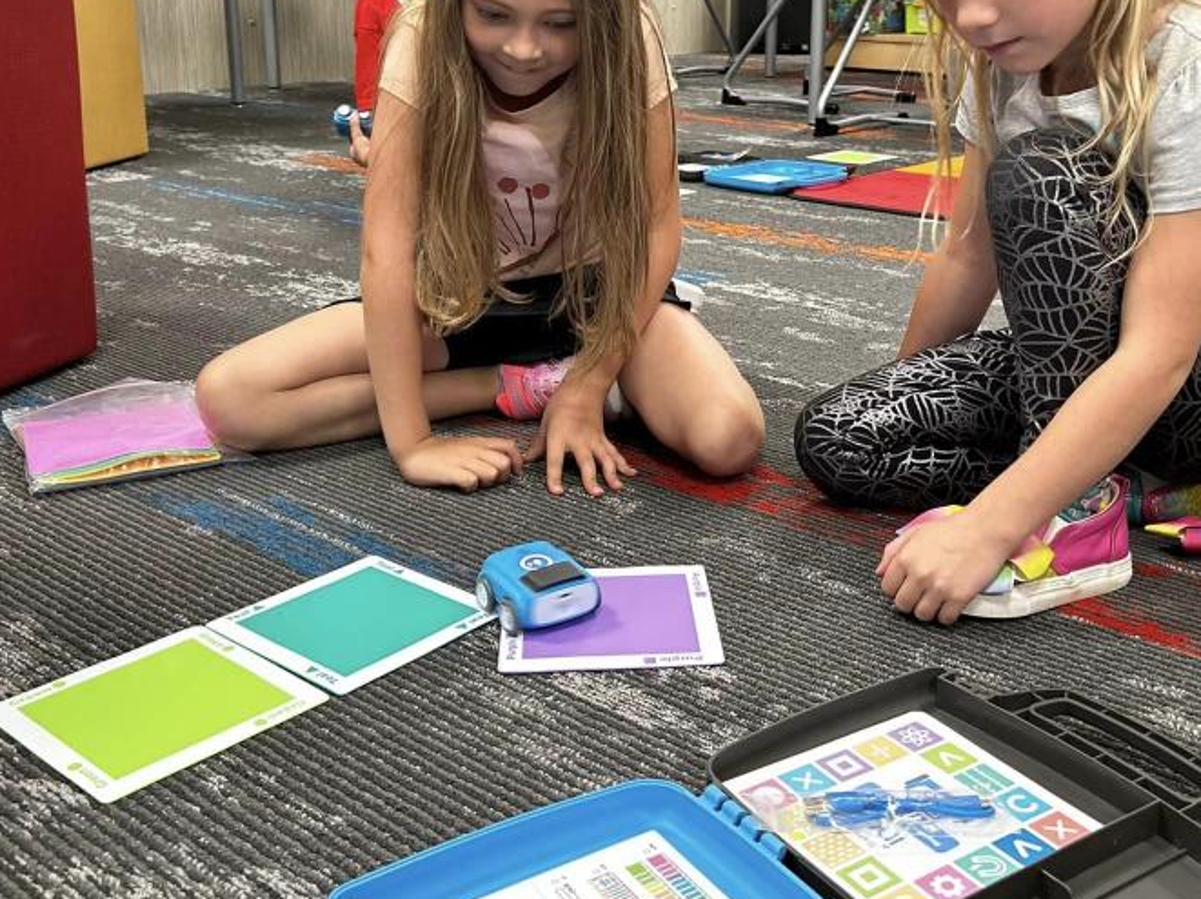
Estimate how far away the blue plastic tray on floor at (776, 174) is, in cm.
265.8
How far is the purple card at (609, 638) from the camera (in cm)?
90.7
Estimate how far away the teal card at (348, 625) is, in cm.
91.7
